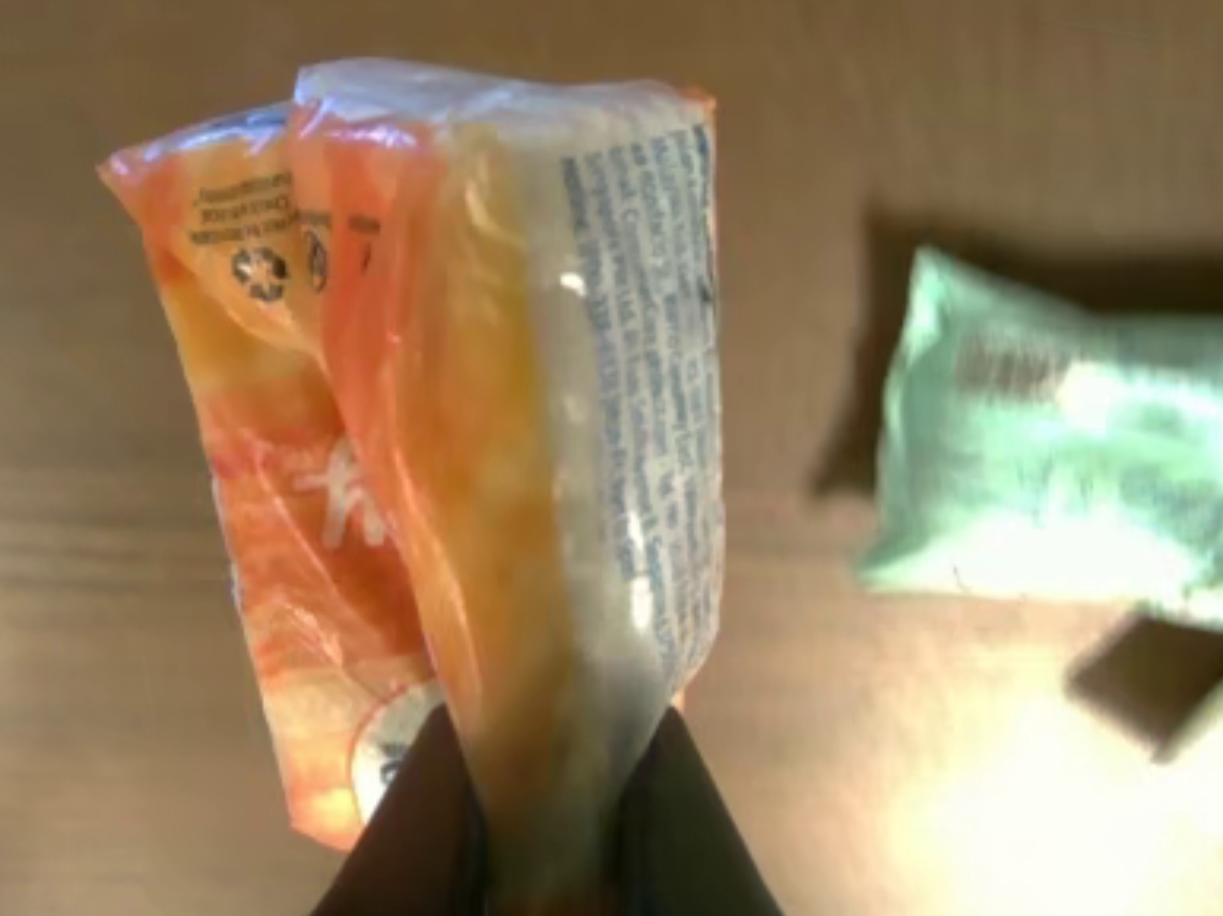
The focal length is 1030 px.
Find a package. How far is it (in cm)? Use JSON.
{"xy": [1170, 464], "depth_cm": 23.3}
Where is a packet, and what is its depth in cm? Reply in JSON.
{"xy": [508, 194], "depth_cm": 6.9}
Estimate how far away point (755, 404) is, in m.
0.264
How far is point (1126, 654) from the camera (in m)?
0.280
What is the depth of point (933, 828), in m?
0.303
